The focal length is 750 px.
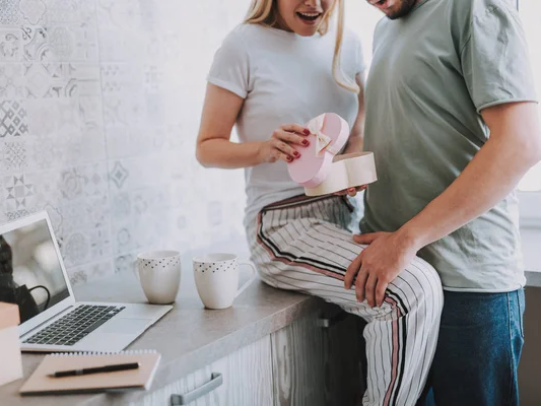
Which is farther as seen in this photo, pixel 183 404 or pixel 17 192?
pixel 17 192

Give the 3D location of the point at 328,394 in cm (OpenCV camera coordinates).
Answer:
(12, 40, 158)

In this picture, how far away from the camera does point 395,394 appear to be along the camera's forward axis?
1309 mm

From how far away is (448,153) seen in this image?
4.43 feet

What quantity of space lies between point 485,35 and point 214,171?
0.94 meters

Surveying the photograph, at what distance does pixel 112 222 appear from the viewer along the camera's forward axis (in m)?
1.71

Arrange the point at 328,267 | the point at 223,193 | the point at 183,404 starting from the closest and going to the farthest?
1. the point at 183,404
2. the point at 328,267
3. the point at 223,193

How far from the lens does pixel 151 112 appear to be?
180cm

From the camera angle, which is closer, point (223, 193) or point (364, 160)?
point (364, 160)

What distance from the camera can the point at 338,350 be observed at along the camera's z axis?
1.62m

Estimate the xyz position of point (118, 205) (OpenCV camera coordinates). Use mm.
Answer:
(-350, 6, 1725)

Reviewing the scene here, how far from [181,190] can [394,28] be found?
721 millimetres

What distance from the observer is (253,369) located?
4.45 feet

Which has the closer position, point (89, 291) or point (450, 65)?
point (450, 65)

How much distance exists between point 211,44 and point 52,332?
98 centimetres

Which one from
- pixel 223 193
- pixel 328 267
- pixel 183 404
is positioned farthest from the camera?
pixel 223 193

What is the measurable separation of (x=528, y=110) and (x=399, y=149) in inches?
9.9

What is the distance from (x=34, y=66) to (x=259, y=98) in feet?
1.49

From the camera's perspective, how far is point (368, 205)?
1.52 m

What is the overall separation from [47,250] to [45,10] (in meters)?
0.50

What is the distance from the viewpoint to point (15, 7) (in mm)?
1453

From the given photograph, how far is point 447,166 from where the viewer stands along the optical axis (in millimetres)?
1348

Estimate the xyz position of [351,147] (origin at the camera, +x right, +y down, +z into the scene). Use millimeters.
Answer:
(179, -122, 1655)
